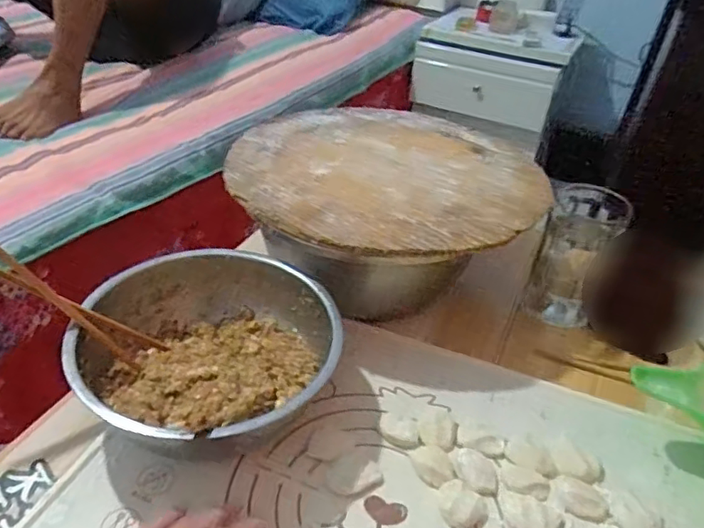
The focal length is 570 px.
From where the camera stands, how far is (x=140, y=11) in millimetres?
1252

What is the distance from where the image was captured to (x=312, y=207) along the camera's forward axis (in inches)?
22.66

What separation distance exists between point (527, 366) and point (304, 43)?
123.3 cm

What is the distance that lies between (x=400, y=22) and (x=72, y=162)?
122.8 cm

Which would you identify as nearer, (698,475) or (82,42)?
(698,475)

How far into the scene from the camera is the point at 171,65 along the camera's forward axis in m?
1.36

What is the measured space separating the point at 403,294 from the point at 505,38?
4.728 ft

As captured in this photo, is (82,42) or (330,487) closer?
(330,487)

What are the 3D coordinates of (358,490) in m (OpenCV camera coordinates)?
(0.005, 0.182, 0.460)

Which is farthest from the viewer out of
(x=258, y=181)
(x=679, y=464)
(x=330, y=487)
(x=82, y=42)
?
(x=82, y=42)

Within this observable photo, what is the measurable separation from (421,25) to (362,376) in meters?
1.57

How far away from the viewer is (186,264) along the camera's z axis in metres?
0.57

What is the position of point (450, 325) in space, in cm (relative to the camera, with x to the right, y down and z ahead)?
(10.7, 6.7, 63.4)

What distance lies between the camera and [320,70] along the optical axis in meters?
1.46

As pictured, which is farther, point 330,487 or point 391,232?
point 391,232

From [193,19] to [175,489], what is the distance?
1.25 metres

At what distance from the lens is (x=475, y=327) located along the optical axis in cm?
63.6

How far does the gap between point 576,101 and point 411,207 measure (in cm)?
155.7

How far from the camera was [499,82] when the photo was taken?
173.6 cm

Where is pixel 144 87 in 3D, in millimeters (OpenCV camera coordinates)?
(-479, -408, 1289)

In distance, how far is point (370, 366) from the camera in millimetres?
575

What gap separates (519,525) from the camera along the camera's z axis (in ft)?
1.47

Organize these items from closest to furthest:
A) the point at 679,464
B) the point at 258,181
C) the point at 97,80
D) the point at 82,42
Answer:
1. the point at 679,464
2. the point at 258,181
3. the point at 82,42
4. the point at 97,80
